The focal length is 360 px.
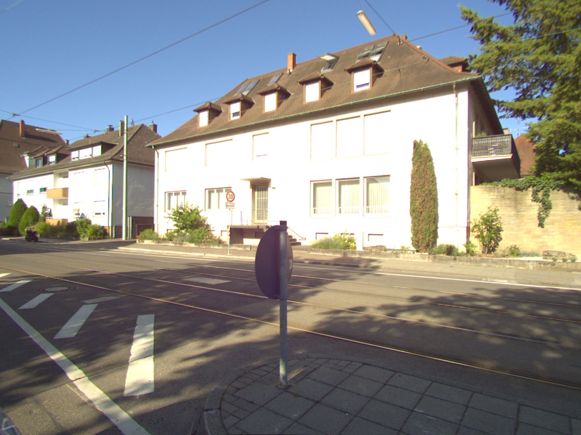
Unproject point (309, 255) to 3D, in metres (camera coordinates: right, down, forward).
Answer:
(0.87, 1.75, 17.12)

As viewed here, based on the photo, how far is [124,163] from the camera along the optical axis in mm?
32763

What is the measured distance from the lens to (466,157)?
52.8 ft

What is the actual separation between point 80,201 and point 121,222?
6.02m

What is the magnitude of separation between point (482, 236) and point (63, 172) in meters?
40.5

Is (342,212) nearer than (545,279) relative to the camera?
No

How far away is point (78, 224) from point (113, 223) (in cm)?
287

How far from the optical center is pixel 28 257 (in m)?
13.7

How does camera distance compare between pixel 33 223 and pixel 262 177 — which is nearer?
pixel 262 177

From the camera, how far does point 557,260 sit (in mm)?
13064

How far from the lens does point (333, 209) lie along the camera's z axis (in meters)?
19.5

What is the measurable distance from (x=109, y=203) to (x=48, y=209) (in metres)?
12.2

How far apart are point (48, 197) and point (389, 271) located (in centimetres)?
3984

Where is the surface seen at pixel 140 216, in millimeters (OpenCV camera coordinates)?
(-13036, -38, 30669)

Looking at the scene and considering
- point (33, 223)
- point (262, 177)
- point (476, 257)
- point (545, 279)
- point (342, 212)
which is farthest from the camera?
point (33, 223)

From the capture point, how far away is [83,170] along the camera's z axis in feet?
114

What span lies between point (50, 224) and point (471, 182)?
121 feet

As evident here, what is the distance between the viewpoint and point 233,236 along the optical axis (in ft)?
72.9

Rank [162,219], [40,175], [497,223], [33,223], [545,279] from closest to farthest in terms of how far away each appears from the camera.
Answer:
[545,279]
[497,223]
[162,219]
[33,223]
[40,175]

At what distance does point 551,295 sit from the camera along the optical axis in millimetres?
7989

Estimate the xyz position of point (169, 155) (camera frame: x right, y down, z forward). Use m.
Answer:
(-9.39, -4.66, 27.39)

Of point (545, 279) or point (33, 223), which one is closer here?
point (545, 279)

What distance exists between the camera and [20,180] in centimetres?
4313
